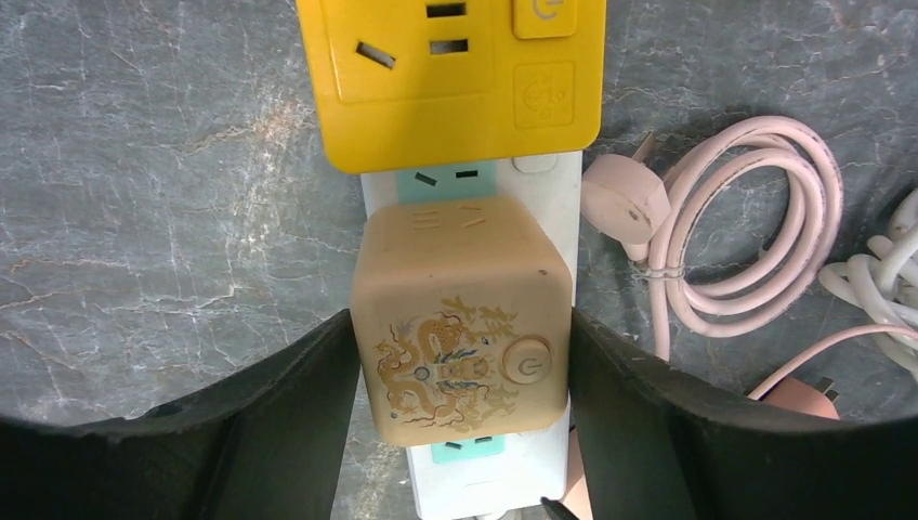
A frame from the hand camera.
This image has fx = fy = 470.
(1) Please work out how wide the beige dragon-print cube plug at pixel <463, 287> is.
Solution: 54 millimetres
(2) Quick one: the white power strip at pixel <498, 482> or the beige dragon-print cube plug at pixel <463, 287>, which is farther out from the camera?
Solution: the white power strip
